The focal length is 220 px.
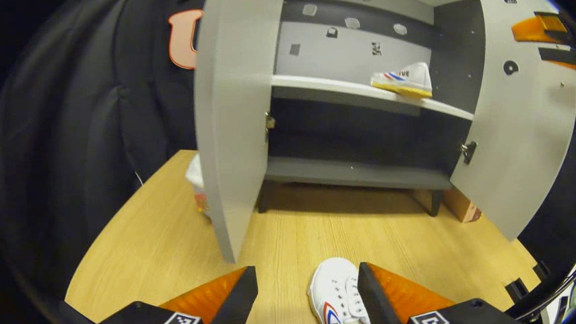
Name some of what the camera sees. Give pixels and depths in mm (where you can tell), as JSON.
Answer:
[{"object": "wooden floor", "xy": [307, 236], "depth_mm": 424}, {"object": "grey shoe cabinet", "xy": [347, 94]}, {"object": "cardboard box", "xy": [461, 204], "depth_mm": 447}, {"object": "white shoe", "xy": [339, 310], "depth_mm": 225}]

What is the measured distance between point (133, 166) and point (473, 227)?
4.319ft

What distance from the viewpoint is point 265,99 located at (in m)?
0.341

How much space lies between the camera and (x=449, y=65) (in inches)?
16.88

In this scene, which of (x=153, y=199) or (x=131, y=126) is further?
(x=131, y=126)

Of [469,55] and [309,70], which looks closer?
[469,55]

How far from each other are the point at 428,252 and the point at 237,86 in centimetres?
50.1

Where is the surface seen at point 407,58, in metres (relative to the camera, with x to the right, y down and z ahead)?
(0.368, -0.381, 0.534)

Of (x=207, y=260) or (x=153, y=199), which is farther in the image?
(x=153, y=199)

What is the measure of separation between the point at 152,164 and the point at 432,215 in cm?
108.9

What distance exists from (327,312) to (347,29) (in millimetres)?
750

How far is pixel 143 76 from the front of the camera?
26.85 inches

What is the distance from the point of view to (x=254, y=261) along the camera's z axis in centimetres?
35.2

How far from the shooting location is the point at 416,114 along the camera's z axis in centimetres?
62.9

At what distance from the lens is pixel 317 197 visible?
1.810 ft

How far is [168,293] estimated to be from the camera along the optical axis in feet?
0.870

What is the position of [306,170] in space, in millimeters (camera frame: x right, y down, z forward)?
(39, 20, 458)

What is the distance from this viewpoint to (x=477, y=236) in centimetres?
38.0
